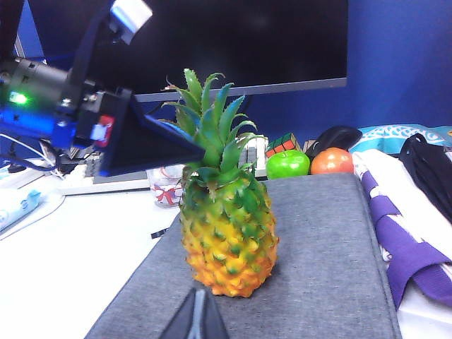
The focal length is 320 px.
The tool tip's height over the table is 0.194m.
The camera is 0.262m above the table.
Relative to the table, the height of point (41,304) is 0.000m.
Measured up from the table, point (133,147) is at 0.197m.
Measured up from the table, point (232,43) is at 0.252m.
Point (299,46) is 0.232m above the table.
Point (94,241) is 0.000m above the table.
